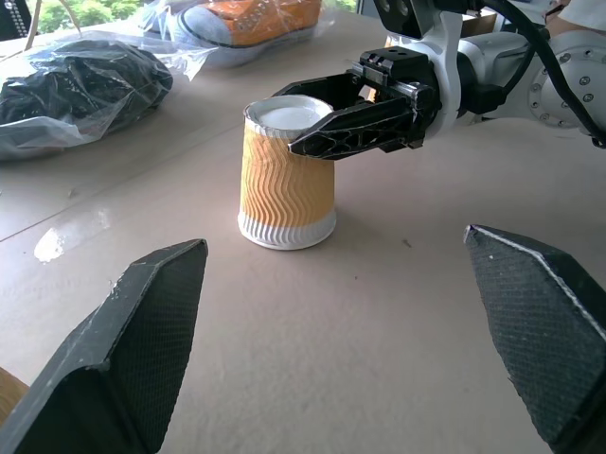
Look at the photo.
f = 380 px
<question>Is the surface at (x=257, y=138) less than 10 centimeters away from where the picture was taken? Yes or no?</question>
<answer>no</answer>
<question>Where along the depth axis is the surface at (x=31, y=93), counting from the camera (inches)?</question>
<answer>11.1 inches</answer>
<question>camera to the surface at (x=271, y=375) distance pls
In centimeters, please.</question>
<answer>18.6 centimeters</answer>
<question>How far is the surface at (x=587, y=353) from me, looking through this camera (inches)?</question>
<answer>2.4 inches</answer>
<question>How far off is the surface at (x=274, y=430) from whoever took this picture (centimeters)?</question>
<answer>16.7 centimeters</answer>
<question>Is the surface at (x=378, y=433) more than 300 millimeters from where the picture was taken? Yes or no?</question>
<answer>no</answer>
